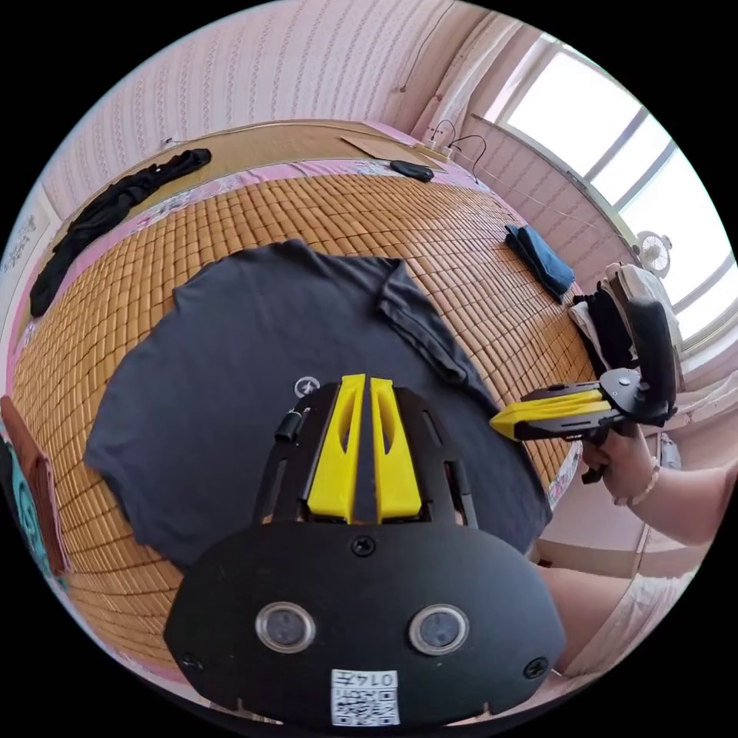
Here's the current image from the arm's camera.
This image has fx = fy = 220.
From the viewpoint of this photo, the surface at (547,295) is 0.507 metres away.
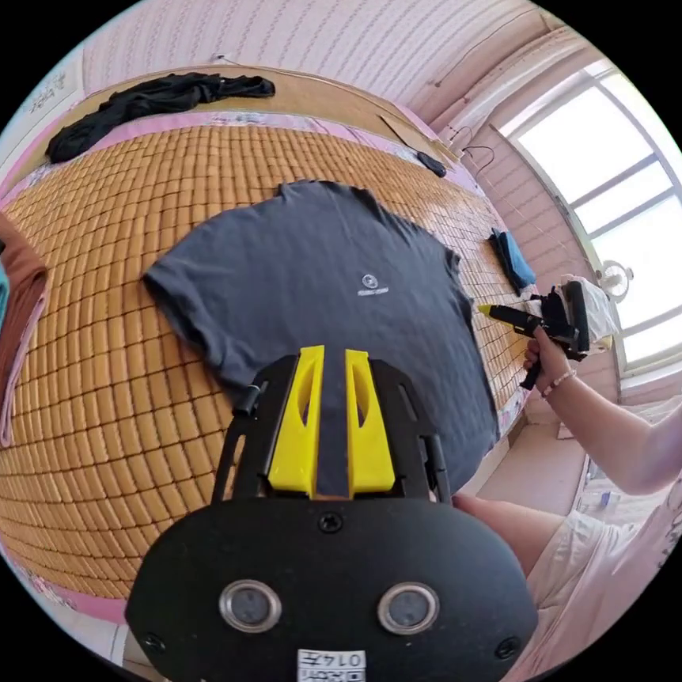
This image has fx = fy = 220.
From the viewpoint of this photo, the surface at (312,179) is 0.404 metres away.
